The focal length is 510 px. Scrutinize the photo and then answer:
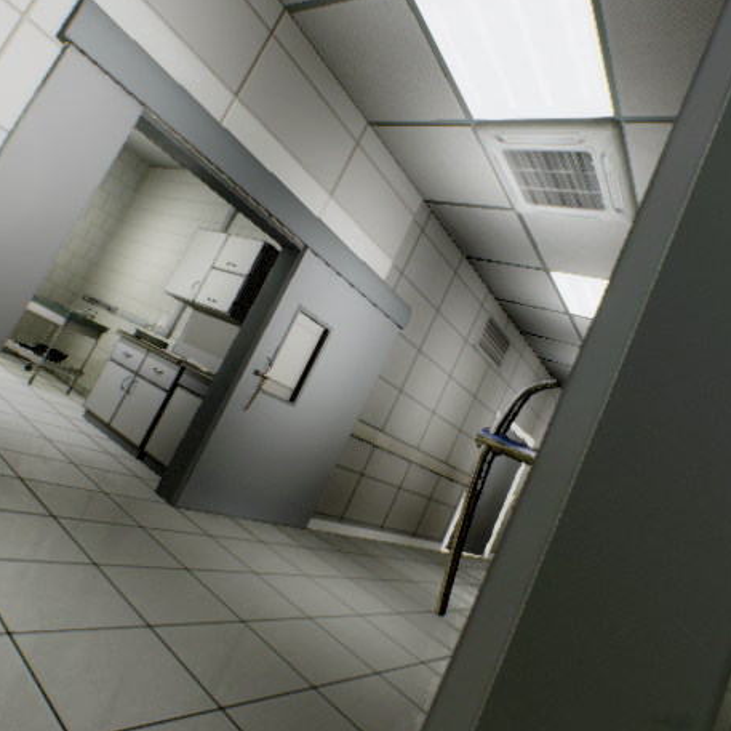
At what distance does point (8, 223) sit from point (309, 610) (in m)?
2.52

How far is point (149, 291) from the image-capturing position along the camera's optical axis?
6.70 meters

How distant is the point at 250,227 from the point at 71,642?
4933 mm

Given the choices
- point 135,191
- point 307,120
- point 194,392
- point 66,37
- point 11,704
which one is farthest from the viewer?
point 135,191

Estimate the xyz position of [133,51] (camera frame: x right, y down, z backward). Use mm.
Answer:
(-1184, -1617, -2777)

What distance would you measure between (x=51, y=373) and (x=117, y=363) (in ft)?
8.50

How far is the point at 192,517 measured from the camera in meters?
3.69

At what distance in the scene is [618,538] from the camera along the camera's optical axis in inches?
24.8

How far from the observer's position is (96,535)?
2707 millimetres

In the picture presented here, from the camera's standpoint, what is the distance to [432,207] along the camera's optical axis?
16.3 feet

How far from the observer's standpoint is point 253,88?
342cm

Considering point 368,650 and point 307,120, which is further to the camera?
point 307,120

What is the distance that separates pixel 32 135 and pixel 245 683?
8.67ft

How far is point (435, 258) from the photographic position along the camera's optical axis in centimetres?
533

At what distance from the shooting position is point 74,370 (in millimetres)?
6114

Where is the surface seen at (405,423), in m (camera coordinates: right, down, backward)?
(0.47, 0.65, -5.73)

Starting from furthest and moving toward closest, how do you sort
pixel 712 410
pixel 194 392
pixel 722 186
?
pixel 194 392, pixel 722 186, pixel 712 410

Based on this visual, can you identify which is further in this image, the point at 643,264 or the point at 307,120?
the point at 307,120

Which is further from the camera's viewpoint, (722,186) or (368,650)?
(368,650)

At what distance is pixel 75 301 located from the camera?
7.72 metres

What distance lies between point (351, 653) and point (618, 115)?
3309 mm

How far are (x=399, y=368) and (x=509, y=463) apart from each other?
386 cm

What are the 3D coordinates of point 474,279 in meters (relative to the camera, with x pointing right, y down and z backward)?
(1.31, -1.02, -5.99)
